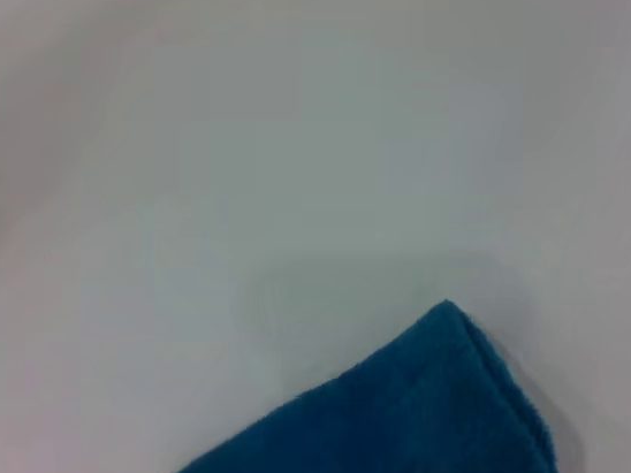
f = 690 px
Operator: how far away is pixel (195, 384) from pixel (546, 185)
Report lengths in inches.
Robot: 5.7in
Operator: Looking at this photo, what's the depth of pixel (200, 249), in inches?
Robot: 10.9in
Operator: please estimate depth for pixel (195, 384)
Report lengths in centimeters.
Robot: 24.3cm
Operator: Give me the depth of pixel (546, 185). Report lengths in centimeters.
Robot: 25.4cm
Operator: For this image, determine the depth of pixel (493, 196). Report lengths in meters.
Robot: 0.259m
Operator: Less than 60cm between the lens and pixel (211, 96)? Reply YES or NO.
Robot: YES
